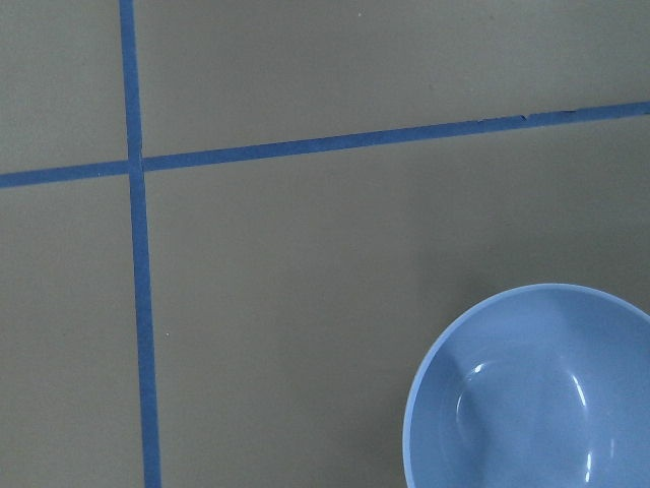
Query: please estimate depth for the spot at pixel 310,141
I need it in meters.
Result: 0.323m
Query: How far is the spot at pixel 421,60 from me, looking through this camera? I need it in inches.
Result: 13.2in
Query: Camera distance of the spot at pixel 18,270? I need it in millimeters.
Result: 305mm
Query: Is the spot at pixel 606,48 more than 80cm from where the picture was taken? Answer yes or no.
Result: No
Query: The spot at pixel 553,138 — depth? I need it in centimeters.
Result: 32.5cm
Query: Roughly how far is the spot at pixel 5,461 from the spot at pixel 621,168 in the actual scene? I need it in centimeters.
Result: 44.0cm
